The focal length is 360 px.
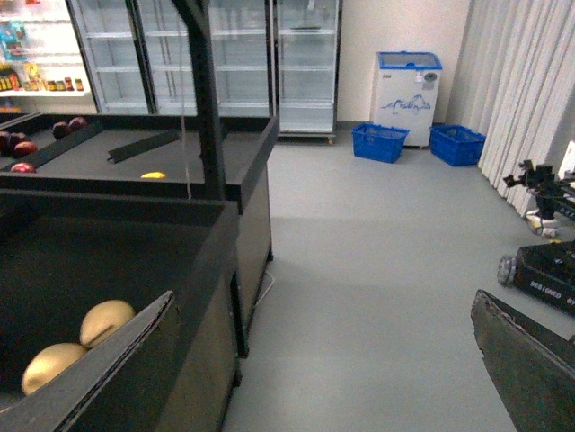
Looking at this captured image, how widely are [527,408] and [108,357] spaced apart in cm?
9.2

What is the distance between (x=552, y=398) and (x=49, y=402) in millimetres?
97

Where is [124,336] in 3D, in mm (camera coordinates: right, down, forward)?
(-36, 26, 79)

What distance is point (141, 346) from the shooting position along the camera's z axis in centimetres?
8.0

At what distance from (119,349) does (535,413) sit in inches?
3.57

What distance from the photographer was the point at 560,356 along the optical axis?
7.2cm

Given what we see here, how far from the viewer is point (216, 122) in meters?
0.909

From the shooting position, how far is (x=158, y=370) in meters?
0.087

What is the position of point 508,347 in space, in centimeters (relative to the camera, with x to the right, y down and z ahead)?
(5.2, 3.0, 8.4)

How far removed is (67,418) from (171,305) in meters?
0.037

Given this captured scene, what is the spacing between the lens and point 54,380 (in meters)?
0.068

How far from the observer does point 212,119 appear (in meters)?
0.897

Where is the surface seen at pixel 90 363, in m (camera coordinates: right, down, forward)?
(-0.040, 0.029, 0.072)

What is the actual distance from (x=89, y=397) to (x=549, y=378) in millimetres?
90

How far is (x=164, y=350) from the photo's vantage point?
90 millimetres

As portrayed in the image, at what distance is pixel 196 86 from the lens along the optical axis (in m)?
0.882

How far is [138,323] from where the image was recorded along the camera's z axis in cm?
8.4
